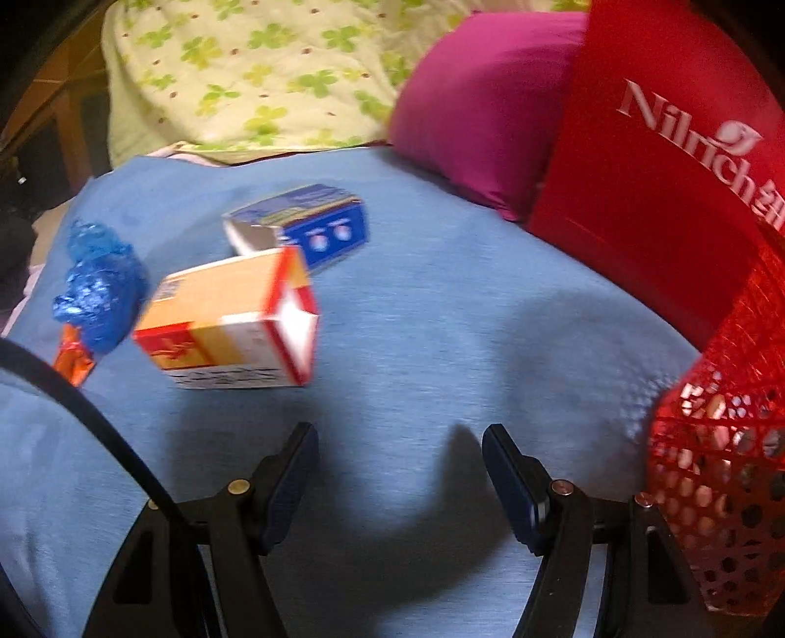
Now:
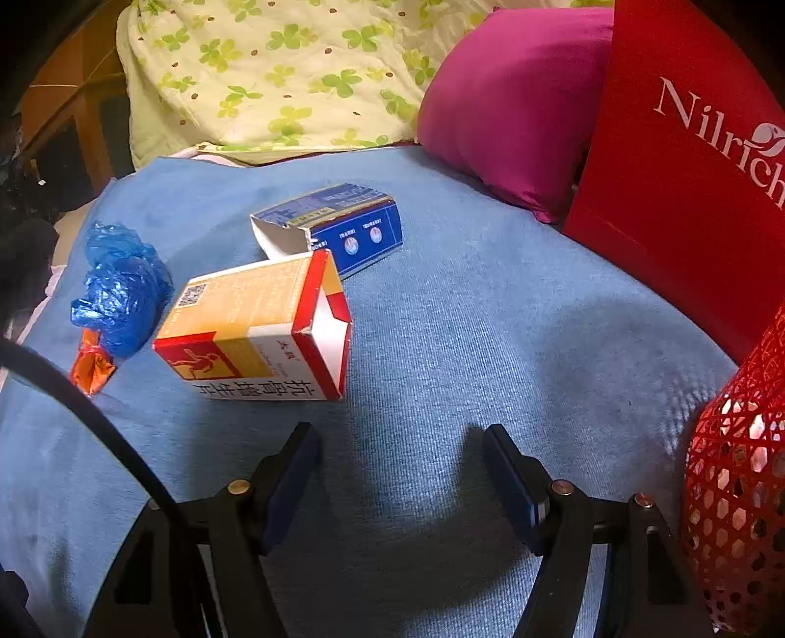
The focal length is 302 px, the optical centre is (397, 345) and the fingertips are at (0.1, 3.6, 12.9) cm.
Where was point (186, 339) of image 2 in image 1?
[165, 329]
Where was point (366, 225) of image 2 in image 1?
[333, 223]
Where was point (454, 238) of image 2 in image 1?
[417, 235]
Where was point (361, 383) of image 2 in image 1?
[325, 370]
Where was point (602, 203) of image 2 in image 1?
[565, 201]
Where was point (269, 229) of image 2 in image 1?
[241, 228]
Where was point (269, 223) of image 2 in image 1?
[241, 221]
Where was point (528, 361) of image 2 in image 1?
[485, 350]
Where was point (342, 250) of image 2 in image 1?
[310, 247]
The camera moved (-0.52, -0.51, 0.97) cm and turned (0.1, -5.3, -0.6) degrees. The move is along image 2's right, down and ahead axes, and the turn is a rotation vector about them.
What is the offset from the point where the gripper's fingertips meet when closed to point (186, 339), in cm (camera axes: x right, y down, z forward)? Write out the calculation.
Match in image 1: (165, 329)
Lens distortion: too large to triangulate
Depth ≈ 9.9 cm
Right of the camera ≈ -8.5 cm
Down from the camera ≈ -0.2 cm
Offset = (right, down, depth) - fingertips = (-8.5, -0.2, 9.9) - (0.1, 3.6, 12.9) = (-8.6, -3.8, -3.0) cm
Between the fingers? no
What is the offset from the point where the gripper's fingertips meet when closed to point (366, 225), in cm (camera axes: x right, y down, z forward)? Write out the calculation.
Match in image 1: (333, 223)
Lens distortion: small
Corrected for the turn = (333, 223) rotated by (-0.1, 5.3, 0.6) degrees = (363, 225)
Shift in x = 363 - 366 = -3 px, too small to triangulate
Depth ≈ 19.0 cm
Right of the camera ≈ -2.1 cm
Down from the camera ≈ -8.0 cm
Offset = (right, down, depth) - fingertips = (-2.1, -8.0, 19.0) - (0.1, 3.6, 12.9) = (-2.2, -11.6, 6.1) cm
Between the fingers? no
